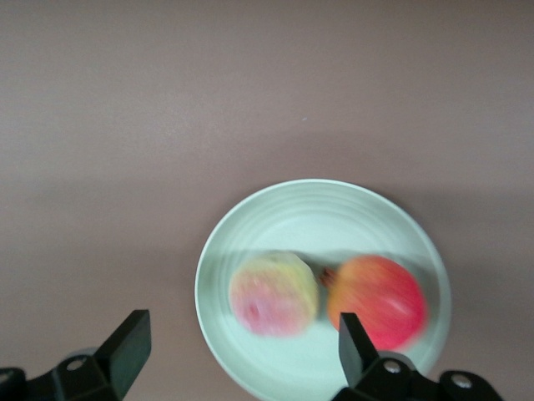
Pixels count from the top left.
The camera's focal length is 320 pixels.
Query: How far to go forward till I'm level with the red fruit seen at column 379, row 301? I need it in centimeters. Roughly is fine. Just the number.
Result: 9
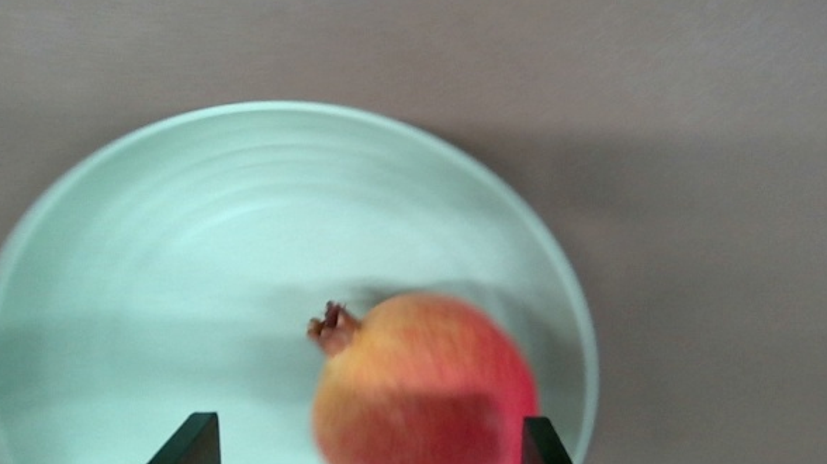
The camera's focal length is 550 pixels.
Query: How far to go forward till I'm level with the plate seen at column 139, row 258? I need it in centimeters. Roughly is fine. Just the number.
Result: 5
